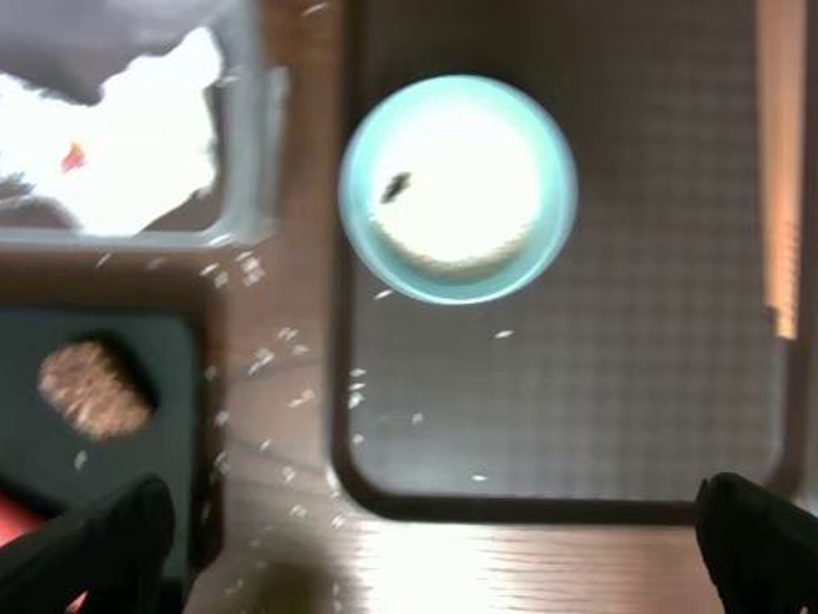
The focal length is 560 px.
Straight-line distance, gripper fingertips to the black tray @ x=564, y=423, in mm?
265

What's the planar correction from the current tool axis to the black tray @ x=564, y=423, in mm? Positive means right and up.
[79, -144]

